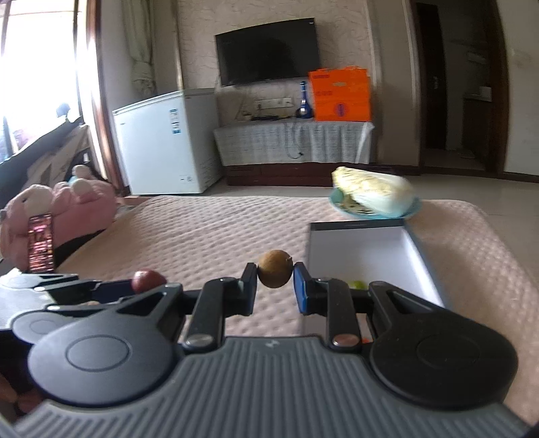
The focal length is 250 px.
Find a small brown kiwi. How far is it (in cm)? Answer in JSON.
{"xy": [275, 268], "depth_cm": 14.2}
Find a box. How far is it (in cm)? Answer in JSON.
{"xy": [373, 256], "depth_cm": 38.3}
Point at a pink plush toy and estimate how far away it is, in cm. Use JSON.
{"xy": [67, 206], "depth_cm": 47.5}
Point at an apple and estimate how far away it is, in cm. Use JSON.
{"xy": [148, 281], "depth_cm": 19.4}
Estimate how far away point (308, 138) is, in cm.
176.9
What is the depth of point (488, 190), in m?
1.630
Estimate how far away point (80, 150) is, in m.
1.104
